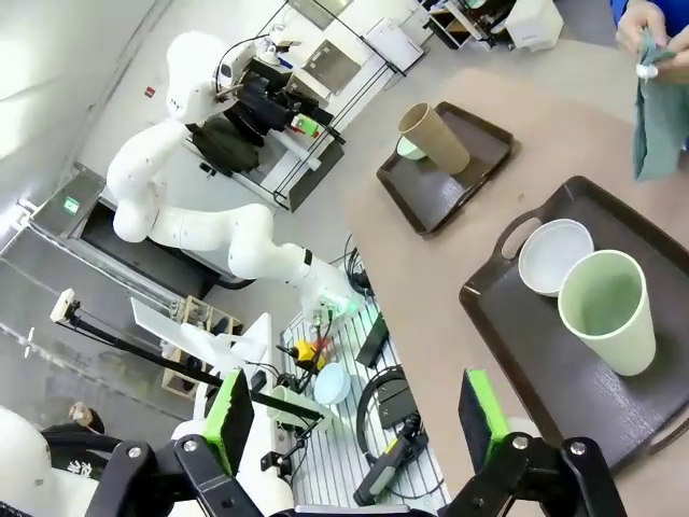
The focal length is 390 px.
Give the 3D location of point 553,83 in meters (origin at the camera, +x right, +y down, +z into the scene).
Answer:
(1.250, -1.124, 1.975)

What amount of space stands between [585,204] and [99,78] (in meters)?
3.961

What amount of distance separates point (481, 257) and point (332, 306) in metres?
0.574

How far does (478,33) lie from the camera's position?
8.585ft

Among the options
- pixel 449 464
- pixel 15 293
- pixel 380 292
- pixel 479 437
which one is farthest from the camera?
pixel 15 293

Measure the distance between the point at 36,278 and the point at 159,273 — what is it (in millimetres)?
1937

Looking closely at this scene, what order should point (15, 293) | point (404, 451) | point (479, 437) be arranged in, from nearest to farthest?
point (479, 437) < point (404, 451) < point (15, 293)

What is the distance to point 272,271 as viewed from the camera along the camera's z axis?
103.8 cm

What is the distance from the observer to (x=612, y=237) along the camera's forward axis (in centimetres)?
46.5

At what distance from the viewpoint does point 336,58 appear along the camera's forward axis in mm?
3763

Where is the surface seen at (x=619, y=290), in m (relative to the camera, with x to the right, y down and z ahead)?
(0.280, 0.024, 0.337)

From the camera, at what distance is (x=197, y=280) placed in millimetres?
5112

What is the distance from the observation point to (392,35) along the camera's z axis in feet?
11.664

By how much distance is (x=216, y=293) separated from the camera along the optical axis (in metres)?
5.016

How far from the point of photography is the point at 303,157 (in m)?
4.285

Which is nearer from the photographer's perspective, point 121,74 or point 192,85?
point 192,85

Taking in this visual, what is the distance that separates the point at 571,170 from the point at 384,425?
63.5 cm

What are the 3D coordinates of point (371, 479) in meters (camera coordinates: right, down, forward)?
(0.045, 0.425, 0.703)

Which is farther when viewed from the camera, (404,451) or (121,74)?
(121,74)

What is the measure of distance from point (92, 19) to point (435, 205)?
279.0cm

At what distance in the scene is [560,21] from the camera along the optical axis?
2.071 m

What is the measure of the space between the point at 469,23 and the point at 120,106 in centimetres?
360.1

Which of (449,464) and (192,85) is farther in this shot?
(192,85)
